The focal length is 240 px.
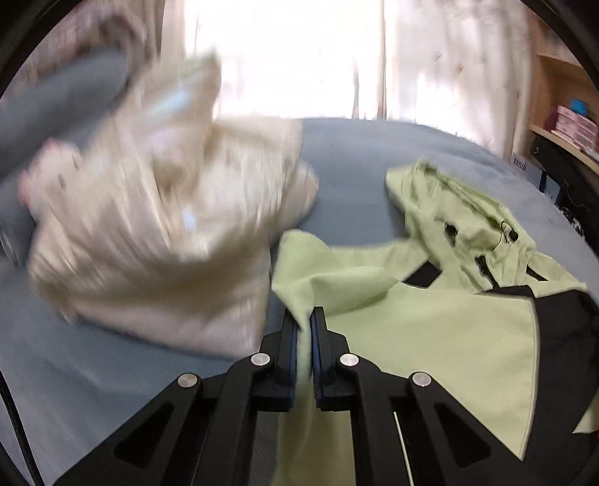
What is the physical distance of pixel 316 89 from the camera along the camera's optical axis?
0.91 m

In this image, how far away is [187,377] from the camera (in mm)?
59

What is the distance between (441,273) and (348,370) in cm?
19.9

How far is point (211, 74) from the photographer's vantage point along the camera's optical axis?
0.590 feet

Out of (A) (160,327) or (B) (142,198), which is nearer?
(B) (142,198)

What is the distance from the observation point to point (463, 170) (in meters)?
0.48

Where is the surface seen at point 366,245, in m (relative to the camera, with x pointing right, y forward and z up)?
(0.076, 0.258, -0.002)

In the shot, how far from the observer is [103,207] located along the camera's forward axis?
0.10 meters

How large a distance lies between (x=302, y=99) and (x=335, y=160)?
0.69m

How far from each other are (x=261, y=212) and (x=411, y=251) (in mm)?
169

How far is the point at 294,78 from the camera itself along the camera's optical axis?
0.87m

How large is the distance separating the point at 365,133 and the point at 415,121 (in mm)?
512

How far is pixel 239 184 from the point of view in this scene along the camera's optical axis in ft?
0.58

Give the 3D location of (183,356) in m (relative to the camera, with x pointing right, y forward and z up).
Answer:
(-0.095, 0.159, -0.092)

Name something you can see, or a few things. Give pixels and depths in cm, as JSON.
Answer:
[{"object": "blurry cream garment", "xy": [155, 233], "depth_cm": 10.6}, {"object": "bed", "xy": [376, 148], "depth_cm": 52.7}, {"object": "light green jacket", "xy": [433, 332], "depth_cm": 16.4}]

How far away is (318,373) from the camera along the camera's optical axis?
0.07 meters

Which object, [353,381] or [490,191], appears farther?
[490,191]

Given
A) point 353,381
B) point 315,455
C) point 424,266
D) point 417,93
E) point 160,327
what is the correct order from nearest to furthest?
point 353,381 → point 315,455 → point 160,327 → point 424,266 → point 417,93
